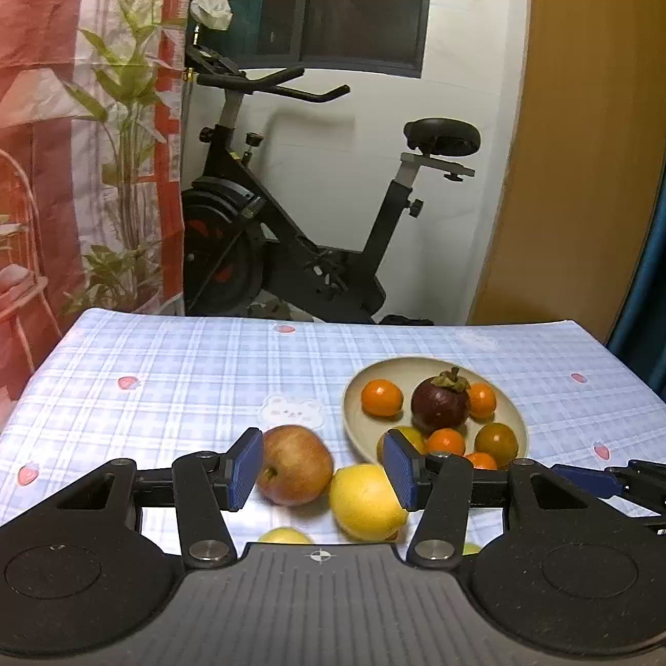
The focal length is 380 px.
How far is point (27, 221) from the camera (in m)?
0.589
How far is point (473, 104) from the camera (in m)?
0.991
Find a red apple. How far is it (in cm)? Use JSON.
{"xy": [295, 463], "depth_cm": 25.8}
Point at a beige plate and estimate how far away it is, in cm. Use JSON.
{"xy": [359, 411], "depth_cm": 37.4}
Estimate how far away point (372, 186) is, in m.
1.225
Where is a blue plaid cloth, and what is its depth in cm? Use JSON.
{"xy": [185, 379], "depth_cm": 39.9}
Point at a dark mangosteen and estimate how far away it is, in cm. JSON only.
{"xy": [440, 403], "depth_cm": 32.8}
